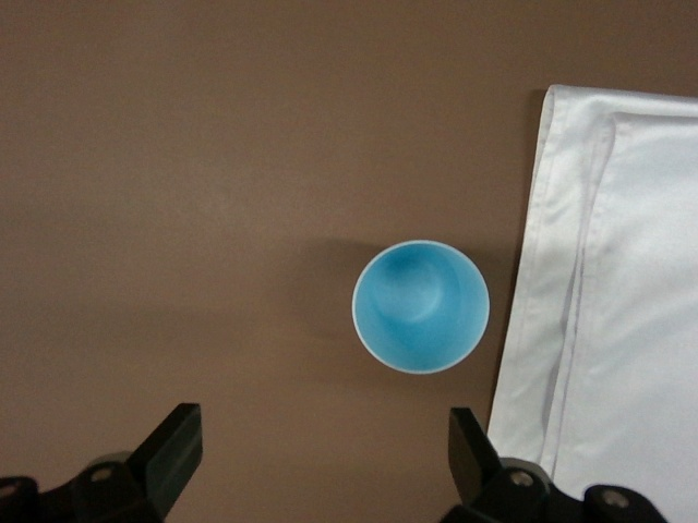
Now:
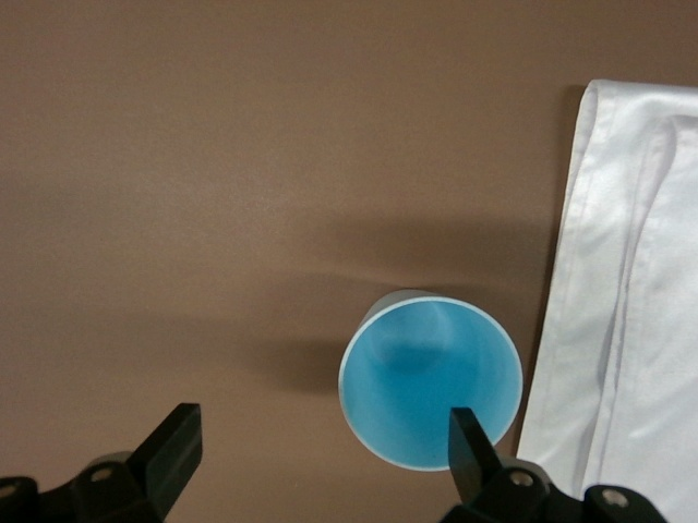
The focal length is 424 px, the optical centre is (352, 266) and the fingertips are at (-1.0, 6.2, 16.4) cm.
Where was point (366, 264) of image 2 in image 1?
[372, 231]
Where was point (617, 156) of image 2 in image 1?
[572, 144]
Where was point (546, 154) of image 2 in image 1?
[516, 143]
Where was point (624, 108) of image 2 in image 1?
[575, 106]
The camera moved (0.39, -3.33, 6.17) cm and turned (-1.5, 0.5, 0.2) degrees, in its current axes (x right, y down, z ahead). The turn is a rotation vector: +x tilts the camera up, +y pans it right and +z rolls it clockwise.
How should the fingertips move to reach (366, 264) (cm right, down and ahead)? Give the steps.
In image 1: (372, 231)
Lens distortion: small
With the camera's turn undone = (372, 231) rotated by (1.5, -0.5, -0.2) degrees = (368, 220)
Shift in y = 220 − 264 = -44 px
Pixels from centre = 220 − 266 = -46 px
Depth = (focal length × move down − pixels from centre × move ahead) / shift = (424 × (-3.33) − (-46) × 6.17) / (-44) = (-1411.92 − (-283.82)) / (-44) = -1128.1 / (-44) = 25.6 cm
Right of the camera = (x − centre x) × depth / focal length = (366 − 352) × 25.6 / 424 = 0.8 cm
Down from the camera = (y − centre y) × depth / focal length = (264 − 266) × 25.6 / 424 = -0.1 cm
Offset = (right, down, depth) − fingertips = (0.8, -0.1, 25.6) − (-1.0, 6.2, 16.4) = (1.8, -6.3, 9.2) cm
Would closing now pinch that exact spot? no
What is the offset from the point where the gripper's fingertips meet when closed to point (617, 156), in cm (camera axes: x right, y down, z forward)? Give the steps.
In image 1: (572, 144)
Lens distortion: small
With the camera's turn undone = (572, 144) rotated by (1.5, -0.5, -0.2) degrees = (569, 132)
Shift in x = 569 − 617 = -48 px
Pixels from centre = 569 − 352 = 217 px
Depth = (focal length × move right − pixels from centre × move ahead) / shift = (424 × 0.39 − 217 × 6.17) / (-48) = (165.36 − 1338.89) / (-48) = -1173.53 / (-48) = 24.4 cm
Right of the camera ≈ 15.5 cm
Down from the camera ≈ -6.4 cm
Offset = (right, down, depth) − fingertips = (15.5, -6.4, 24.4) − (-1.0, 6.2, 16.4) = (16.5, -12.6, 8.0) cm
Would closing now pinch that exact spot? no
